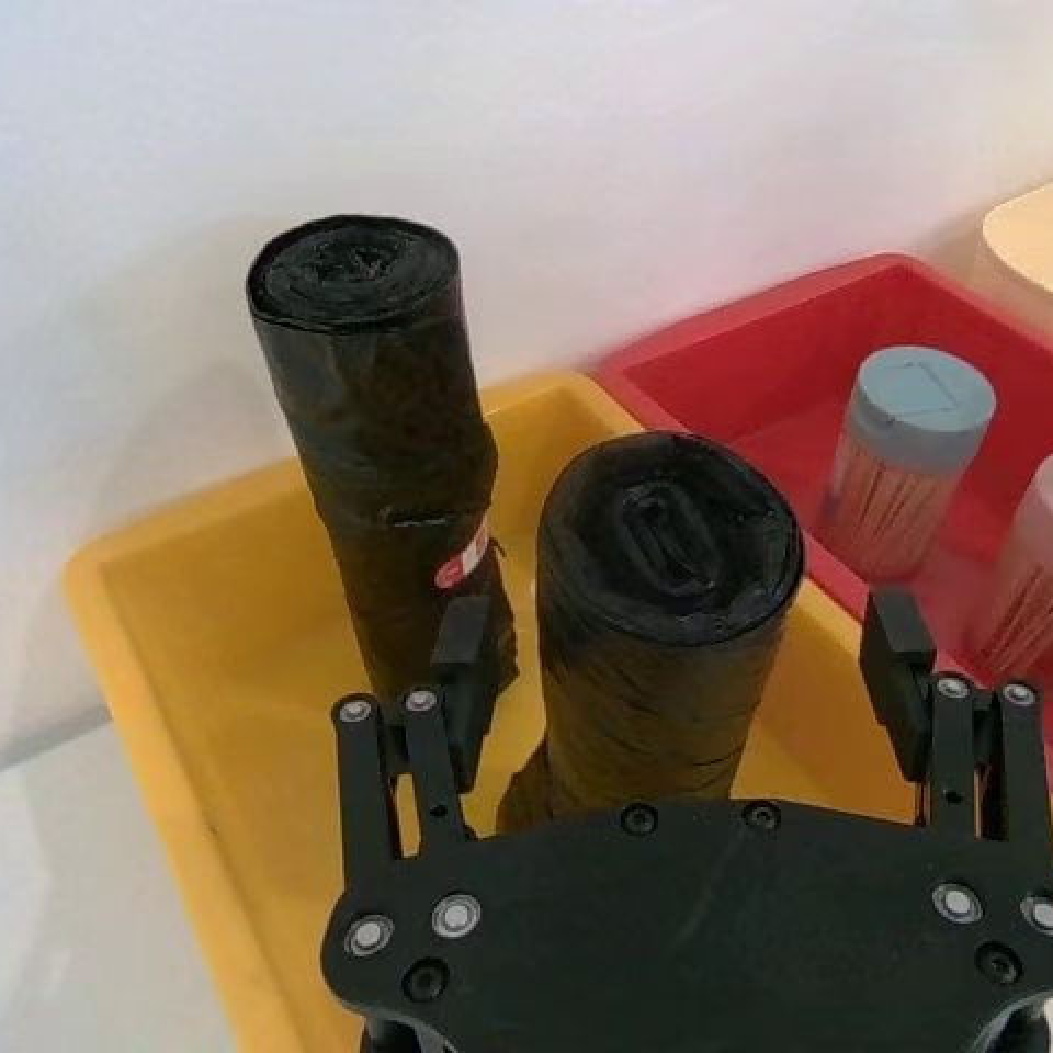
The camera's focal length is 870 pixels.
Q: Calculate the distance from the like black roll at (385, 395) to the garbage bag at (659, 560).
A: about 8.4 cm
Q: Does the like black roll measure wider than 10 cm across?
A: no
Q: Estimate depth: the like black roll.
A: about 18.9 cm
